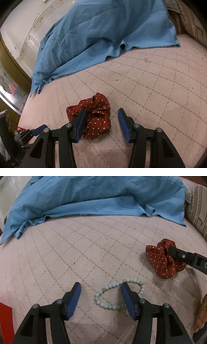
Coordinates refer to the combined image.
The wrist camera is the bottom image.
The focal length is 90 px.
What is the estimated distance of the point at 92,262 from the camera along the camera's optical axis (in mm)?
146

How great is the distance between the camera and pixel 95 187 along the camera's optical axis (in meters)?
0.224

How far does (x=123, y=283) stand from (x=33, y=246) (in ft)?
0.789

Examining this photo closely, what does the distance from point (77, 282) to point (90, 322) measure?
5.9 cm

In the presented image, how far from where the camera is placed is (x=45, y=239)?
191 millimetres

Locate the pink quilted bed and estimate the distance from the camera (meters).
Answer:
(74, 259), 0.151 meters

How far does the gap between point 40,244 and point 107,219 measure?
7.81 inches

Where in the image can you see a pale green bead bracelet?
(104, 306)

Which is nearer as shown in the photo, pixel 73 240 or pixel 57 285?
pixel 57 285

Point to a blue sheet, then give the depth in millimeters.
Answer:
(96, 192), 240 millimeters

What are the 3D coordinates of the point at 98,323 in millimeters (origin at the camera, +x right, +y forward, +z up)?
(-7, 90, -82)

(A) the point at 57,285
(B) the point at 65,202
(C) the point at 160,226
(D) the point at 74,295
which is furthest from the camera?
(B) the point at 65,202

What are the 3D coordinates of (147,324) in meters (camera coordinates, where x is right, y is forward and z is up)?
(0.032, 0.044, -0.047)

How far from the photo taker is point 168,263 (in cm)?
11.1

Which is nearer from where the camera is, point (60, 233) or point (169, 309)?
point (169, 309)

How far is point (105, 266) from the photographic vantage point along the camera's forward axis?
0.141 metres

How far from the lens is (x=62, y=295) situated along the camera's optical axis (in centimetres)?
11.1

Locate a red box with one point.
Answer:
[4, 320]

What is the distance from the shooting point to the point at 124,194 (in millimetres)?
254

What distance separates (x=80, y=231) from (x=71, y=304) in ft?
0.561

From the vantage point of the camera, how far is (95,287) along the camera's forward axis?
0.395 ft
